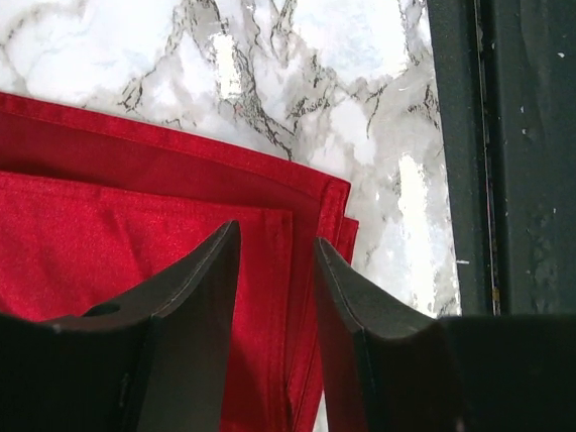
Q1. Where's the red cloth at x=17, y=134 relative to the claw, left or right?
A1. left

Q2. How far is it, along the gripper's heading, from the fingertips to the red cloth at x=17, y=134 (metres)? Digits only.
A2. 0.046

